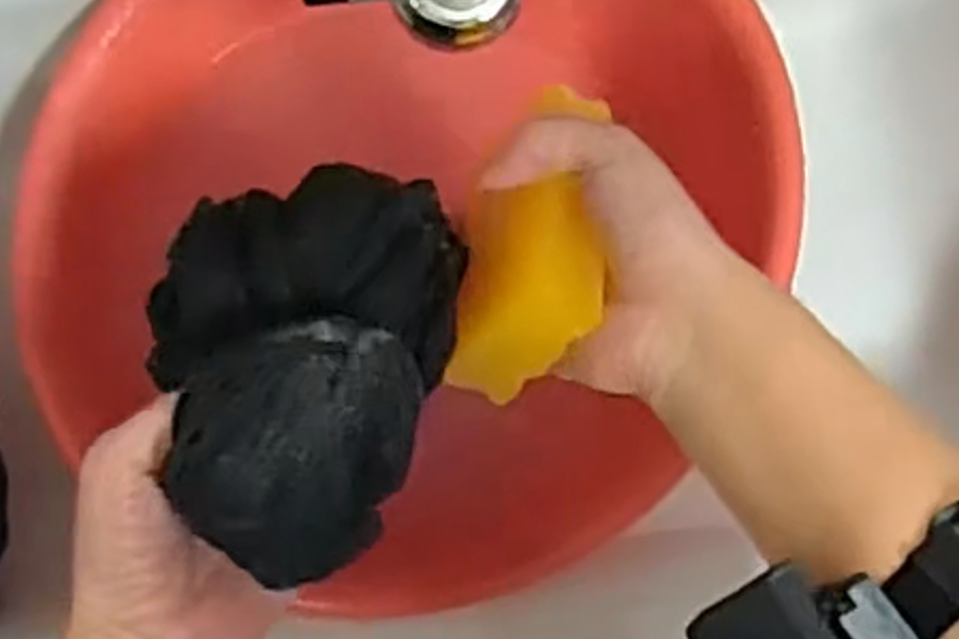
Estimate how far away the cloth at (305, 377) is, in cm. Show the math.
Edges: (319, 166), (316, 583)
Real size ≈ 13.9 cm
Size in the image = √((319 - 316)² + (583 - 166)²) = 417 px
Focal length ≈ 1310 px
Depth = focal length · real size / size in the image = 1310 · 13.9 / 417 = 43.7 cm
